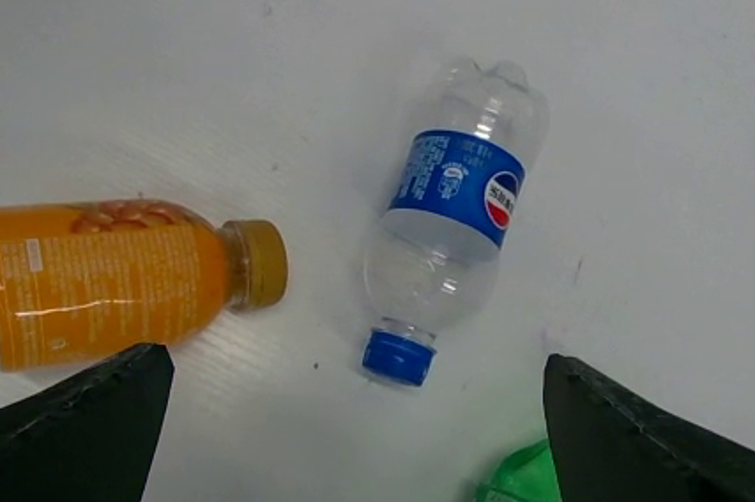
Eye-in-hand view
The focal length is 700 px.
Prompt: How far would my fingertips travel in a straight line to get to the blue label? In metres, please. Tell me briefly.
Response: Close to 0.176 metres.

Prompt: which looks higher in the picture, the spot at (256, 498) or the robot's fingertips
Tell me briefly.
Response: The robot's fingertips are higher in the picture.

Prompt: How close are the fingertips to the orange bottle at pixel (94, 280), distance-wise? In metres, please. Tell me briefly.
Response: Close to 0.140 metres.

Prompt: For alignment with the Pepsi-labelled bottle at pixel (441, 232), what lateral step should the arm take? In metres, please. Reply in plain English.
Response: For the Pepsi-labelled bottle at pixel (441, 232): 0.032 metres to the right.

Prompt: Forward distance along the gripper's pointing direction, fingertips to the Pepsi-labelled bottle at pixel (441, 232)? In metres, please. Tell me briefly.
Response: 0.133 metres or so.

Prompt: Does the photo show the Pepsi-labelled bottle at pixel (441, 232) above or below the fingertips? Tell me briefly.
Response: In the photo, the Pepsi-labelled bottle at pixel (441, 232) is above the fingertips.

